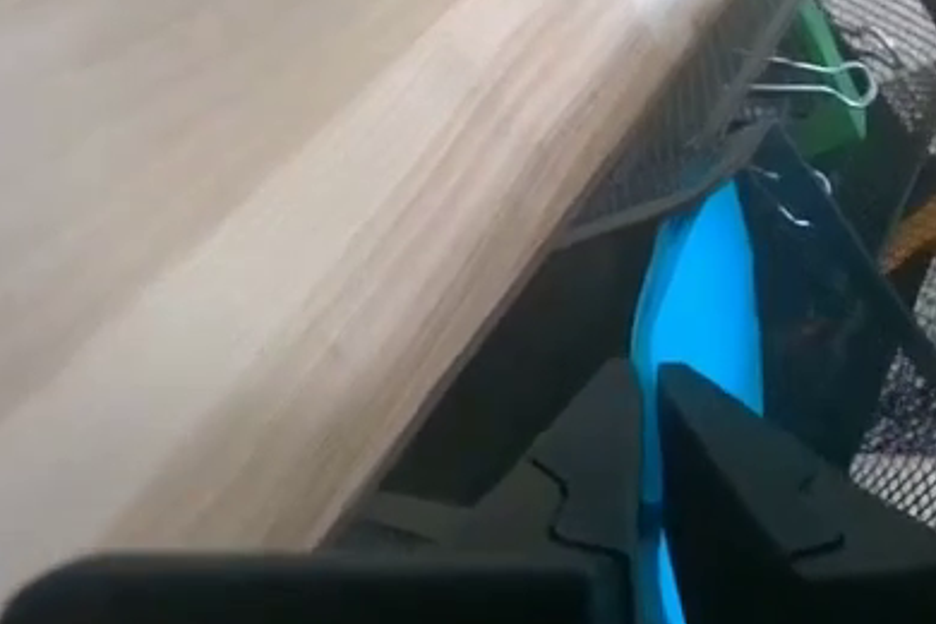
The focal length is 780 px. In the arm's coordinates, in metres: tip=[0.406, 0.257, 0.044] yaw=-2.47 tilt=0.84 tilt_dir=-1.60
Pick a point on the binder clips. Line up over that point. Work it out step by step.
Binder clips: at (824, 85)
Spot straight below the gripper: (468, 437)
Error right in the picture: about 0.085 m
Error up in the picture: about 0.091 m
Picture right, in the arm's axes = (cos(yaw), sin(yaw)) = (cos(-2.47), sin(-2.47)) = (-0.783, -0.622)
Picture up, in the arm's axes = (-sin(yaw), cos(yaw)) = (0.622, -0.783)
Move = error right * picture right + error up * picture up = 0.085 * (-0.783, -0.622) + 0.091 * (0.622, -0.783) = (-0.010, -0.124) m
Target = tip + move = (0.406, 0.257) + (-0.010, -0.124) = (0.396, 0.133) m
Length of the move = sqrt((-0.010)^2 + (-0.124)^2) = 0.124 m
Lined up to begin with (within 0.02 m)? 0.124 >= 0.02, so no
